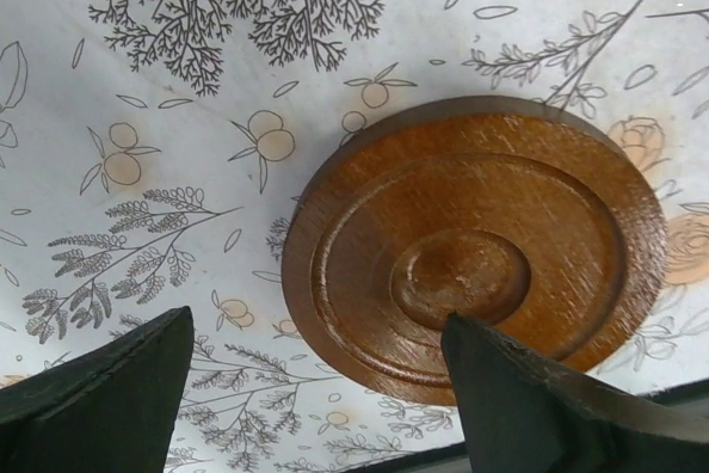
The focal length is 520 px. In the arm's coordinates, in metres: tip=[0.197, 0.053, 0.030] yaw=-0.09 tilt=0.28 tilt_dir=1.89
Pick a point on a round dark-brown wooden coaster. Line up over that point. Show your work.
Round dark-brown wooden coaster: pixel (481, 212)
Where the gripper would land: (325, 300)
Error right in the image ≈ 0.041 m
Error up in the image ≈ 0.034 m
Image right, in the arm's axes = (cos(yaw), sin(yaw)) = (cos(-0.09), sin(-0.09)) = (0.996, -0.090)
Image up, in the arm's axes = (-sin(yaw), cos(yaw)) = (0.090, 0.996)
Move = error right × image right + error up × image up = 0.041 × (0.996, -0.090) + 0.034 × (0.090, 0.996) = (0.044, 0.030) m
Target = tip + move = (0.197, 0.053) + (0.044, 0.030) = (0.241, 0.083) m
Length of the move = √(0.044² + 0.030²) = 0.053 m
Lined up before moving (within 0.02 m)? 0.053 ≥ 0.02, so no
